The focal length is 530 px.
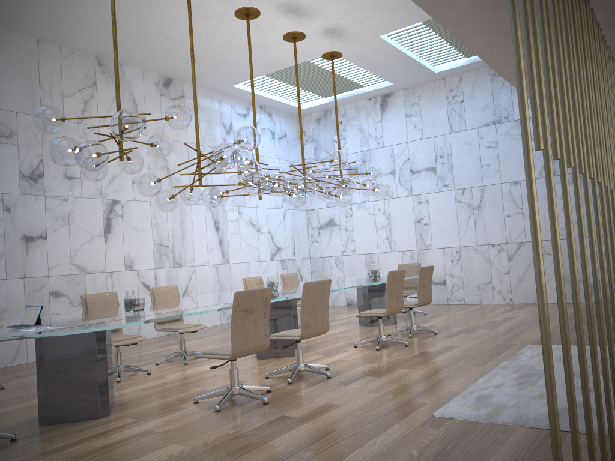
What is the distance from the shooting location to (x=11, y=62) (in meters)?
8.04

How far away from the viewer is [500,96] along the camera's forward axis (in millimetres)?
11107

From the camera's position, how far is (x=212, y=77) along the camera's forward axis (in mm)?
10702

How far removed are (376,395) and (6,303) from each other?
5.81 m

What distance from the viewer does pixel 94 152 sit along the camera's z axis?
181 inches

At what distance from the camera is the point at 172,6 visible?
25.3ft

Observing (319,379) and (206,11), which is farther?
(206,11)

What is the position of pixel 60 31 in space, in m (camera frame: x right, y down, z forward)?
(-3.81, -3.07, 8.21)

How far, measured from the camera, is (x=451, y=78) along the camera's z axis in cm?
1171

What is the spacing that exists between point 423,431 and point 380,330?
11.5 ft

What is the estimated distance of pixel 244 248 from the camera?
1187 cm

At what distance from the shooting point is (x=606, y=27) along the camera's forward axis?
10.7 ft

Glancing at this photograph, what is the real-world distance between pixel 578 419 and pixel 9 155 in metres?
7.94

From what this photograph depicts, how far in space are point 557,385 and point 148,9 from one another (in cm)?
709

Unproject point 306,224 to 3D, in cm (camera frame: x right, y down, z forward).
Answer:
(-2, -16, 1392)

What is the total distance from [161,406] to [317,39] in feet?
22.2

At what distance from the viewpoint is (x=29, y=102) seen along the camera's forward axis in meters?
8.20

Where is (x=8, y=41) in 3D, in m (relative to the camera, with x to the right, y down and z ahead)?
(-4.51, -2.85, 8.02)

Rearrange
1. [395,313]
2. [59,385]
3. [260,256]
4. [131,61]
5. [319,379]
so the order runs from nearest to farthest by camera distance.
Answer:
[59,385]
[319,379]
[395,313]
[131,61]
[260,256]

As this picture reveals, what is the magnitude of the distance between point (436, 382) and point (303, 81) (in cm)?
829

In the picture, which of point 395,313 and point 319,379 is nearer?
point 319,379

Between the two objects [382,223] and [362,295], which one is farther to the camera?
[382,223]

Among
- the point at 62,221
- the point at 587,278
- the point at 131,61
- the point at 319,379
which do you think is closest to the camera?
the point at 587,278
